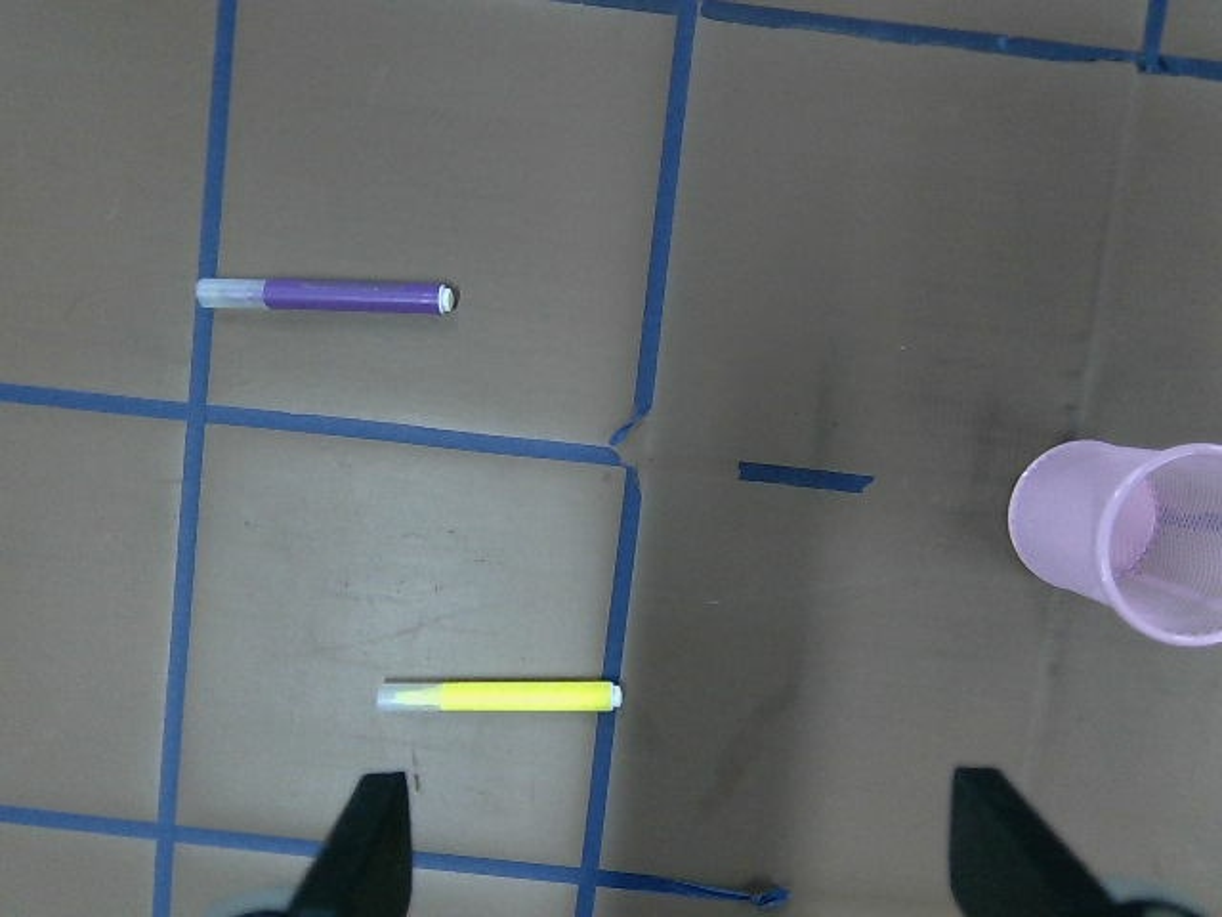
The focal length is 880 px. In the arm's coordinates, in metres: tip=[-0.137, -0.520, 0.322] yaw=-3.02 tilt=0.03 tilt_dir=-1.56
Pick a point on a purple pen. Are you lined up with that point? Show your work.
Purple pen: at (218, 295)
Going straight down, the gripper lands at: (637, 521)
Error right in the picture: about -0.220 m
Error up in the picture: about 0.125 m
Picture right, in the arm's axes = (cos(yaw), sin(yaw)) = (cos(-3.02), sin(-3.02)) = (-0.993, -0.121)
Picture up, in the arm's axes = (-sin(yaw), cos(yaw)) = (0.121, -0.993)
Move = error right * picture right + error up * picture up = -0.220 * (-0.993, -0.121) + 0.125 * (0.121, -0.993) = (0.234, -0.098) m
New position = tip + move = (-0.137, -0.520) + (0.234, -0.098) = (0.097, -0.618) m
Length of the move = sqrt(0.234^2 + (-0.098)^2) = 0.254 m
Lined up (within 0.02 m)? 0.254 >= 0.02, so no
